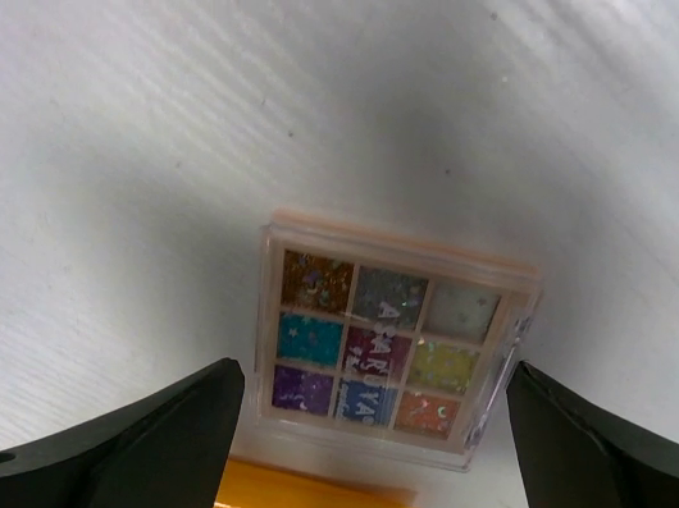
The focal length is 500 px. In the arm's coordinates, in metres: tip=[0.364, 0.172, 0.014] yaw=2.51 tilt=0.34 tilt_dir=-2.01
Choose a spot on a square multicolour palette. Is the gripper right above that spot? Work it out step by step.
Square multicolour palette: at (390, 333)
Where the gripper would land: (373, 370)
Offset right in the picture ≈ 0.005 m
Offset up in the picture ≈ 0.014 m
Picture right, in the arm's axes = (cos(yaw), sin(yaw)) = (cos(2.51), sin(2.51)) = (-0.807, 0.590)
Picture up, in the arm's axes = (-sin(yaw), cos(yaw)) = (-0.590, -0.807)
Move = offset right × picture right + offset up × picture up = 0.005 × (-0.807, 0.590) + 0.014 × (-0.590, -0.807) = (-0.012, -0.008) m
Target = tip + move = (0.364, 0.172) + (-0.012, -0.008) = (0.352, 0.164) m
Length of the move = √((-0.012)² + (-0.008)²) = 0.014 m
Lined up (within 0.02 m)? 0.014 < 0.02, so yes
